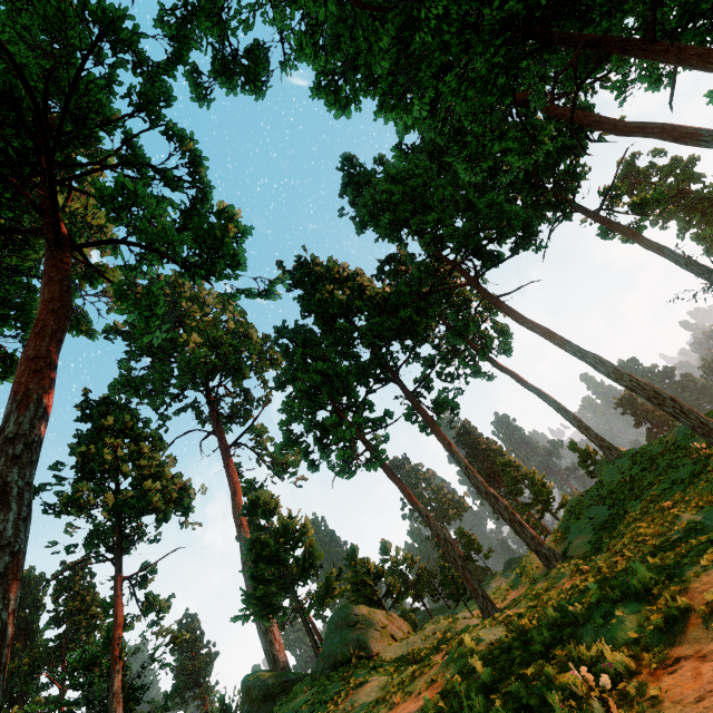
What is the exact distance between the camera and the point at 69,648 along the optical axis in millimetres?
45531

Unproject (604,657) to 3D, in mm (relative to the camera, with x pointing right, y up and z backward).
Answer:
(4639, -5640, -6672)

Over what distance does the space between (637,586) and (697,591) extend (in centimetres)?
129

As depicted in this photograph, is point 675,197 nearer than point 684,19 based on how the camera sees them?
No

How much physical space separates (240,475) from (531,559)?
32560 mm

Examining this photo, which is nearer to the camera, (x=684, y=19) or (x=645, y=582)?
(x=645, y=582)

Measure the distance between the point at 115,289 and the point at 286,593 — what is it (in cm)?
2616

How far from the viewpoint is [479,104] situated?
37.2ft

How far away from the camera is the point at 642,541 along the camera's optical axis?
503 inches

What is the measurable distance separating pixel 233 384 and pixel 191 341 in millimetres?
14853

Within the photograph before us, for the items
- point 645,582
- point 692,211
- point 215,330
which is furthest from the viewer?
point 692,211

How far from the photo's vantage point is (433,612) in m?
48.0

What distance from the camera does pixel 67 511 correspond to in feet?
81.9

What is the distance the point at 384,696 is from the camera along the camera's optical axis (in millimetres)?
11820

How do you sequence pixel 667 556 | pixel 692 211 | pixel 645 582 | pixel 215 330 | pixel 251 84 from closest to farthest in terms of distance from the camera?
pixel 645 582 → pixel 667 556 → pixel 251 84 → pixel 215 330 → pixel 692 211

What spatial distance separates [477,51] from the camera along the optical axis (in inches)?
399

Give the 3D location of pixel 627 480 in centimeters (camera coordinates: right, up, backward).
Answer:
(1571, -719, -2064)

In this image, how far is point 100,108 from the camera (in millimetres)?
11500

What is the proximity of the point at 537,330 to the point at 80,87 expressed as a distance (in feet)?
72.6

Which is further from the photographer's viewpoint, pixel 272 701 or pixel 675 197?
pixel 675 197

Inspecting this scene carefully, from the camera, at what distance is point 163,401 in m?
36.7

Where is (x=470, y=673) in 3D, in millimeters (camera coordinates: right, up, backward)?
(2678, -7432, -8359)

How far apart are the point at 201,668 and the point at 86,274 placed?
2582 inches
